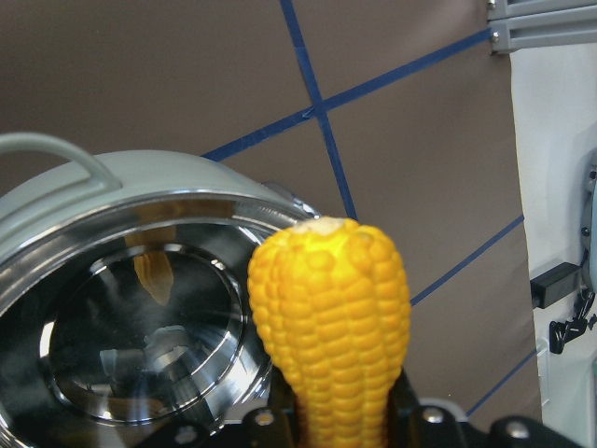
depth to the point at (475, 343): 55.8 centimetres.
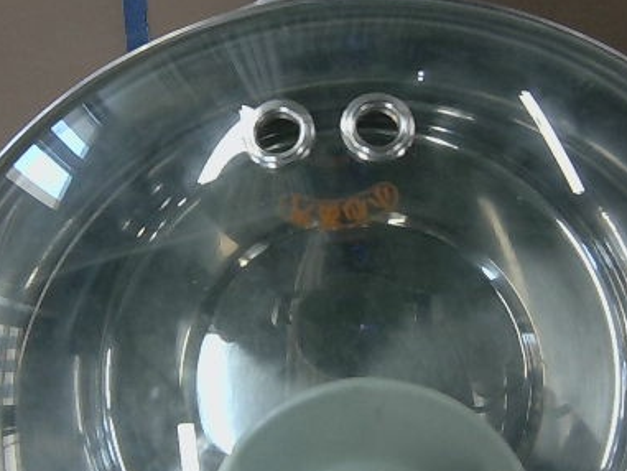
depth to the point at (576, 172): 22.4 centimetres.
